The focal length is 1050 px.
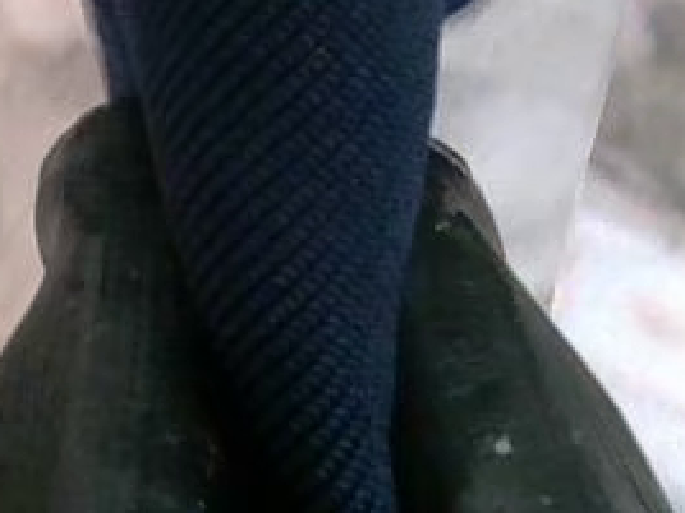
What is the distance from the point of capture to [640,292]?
86.6 cm

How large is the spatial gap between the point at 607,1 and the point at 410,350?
0.96 m

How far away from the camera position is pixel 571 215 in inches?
34.85

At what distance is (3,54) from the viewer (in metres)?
0.90

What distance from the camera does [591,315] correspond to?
855 mm

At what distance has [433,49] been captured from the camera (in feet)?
0.20

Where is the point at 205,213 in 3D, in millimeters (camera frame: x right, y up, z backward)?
(-8, 2, -59)

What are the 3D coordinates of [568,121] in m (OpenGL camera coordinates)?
(0.191, 0.118, -0.918)

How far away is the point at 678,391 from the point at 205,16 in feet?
2.72

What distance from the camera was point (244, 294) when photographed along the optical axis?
0.06 metres

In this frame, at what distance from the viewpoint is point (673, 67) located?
3.107ft

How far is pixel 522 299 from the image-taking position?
0.07m

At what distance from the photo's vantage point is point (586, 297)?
0.86 metres

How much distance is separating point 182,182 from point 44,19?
0.93 metres

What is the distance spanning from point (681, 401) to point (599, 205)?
164mm

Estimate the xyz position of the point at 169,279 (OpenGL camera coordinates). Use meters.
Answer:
(-0.011, -0.001, -0.063)
